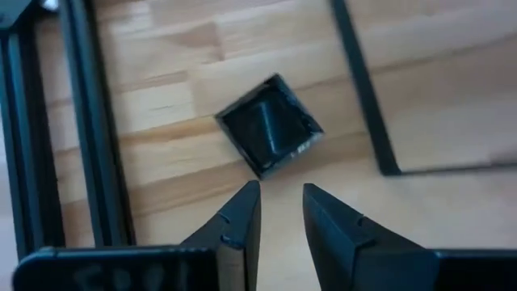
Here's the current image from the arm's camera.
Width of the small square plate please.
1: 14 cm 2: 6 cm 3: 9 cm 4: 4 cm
2
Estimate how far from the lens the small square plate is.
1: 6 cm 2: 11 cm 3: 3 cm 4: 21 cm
4
